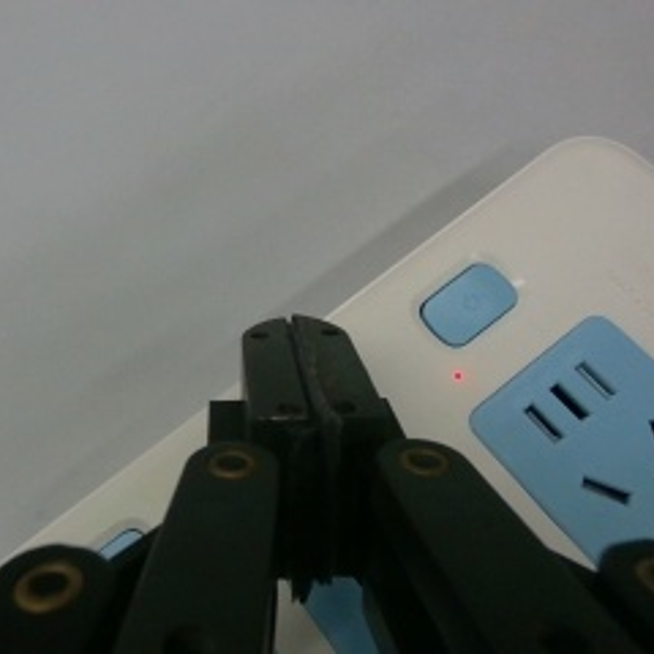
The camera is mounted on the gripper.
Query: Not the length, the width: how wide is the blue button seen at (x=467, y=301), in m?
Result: approximately 0.011 m
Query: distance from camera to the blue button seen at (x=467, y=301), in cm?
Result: approximately 11.7 cm
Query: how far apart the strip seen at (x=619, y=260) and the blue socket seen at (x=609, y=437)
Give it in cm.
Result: approximately 3.6 cm
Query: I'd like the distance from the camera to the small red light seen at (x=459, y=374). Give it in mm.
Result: approximately 112 mm
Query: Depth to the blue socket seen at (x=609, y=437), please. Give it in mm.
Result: approximately 106 mm
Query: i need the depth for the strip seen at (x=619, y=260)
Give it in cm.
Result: approximately 11.7 cm
